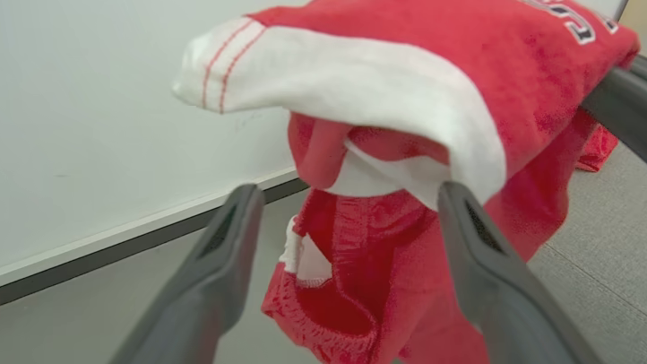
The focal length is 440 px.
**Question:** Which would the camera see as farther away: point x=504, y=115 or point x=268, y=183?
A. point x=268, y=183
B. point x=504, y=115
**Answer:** A

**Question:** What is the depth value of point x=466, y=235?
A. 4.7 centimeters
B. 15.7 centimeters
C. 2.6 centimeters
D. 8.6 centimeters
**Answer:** D

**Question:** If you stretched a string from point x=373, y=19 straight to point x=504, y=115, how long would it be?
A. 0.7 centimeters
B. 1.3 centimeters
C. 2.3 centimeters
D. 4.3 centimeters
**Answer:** D

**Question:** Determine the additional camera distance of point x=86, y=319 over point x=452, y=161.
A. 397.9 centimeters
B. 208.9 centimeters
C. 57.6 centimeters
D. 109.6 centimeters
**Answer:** C

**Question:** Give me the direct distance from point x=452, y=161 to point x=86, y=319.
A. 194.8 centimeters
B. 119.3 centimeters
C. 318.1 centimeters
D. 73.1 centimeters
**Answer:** D

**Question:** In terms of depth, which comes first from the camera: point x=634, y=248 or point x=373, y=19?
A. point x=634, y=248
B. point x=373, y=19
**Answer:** B

